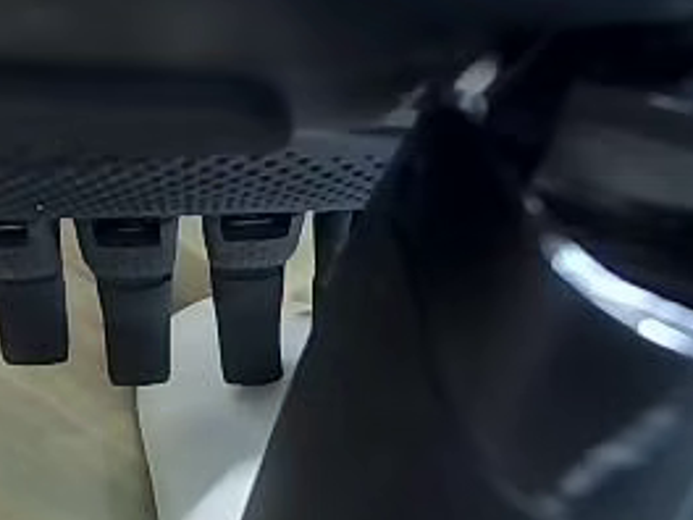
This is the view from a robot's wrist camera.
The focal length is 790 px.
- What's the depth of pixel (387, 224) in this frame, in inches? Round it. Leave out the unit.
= 3
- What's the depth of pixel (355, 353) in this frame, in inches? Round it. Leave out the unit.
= 3
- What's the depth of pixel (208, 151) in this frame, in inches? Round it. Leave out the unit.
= 3
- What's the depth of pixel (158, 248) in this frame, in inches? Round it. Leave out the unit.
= 5
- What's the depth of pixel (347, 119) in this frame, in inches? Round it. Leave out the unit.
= 3
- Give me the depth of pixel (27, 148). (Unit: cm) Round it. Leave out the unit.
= 6
